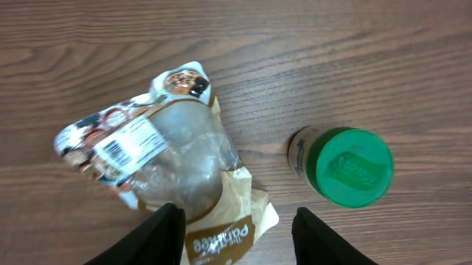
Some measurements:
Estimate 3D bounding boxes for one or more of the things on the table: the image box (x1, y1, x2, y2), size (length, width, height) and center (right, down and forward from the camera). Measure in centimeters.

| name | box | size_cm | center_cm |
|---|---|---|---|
| green-lidded jar | [288, 127, 394, 208] | [6.9, 6.2, 8.5] | [9.1, 2.6, 23.3] |

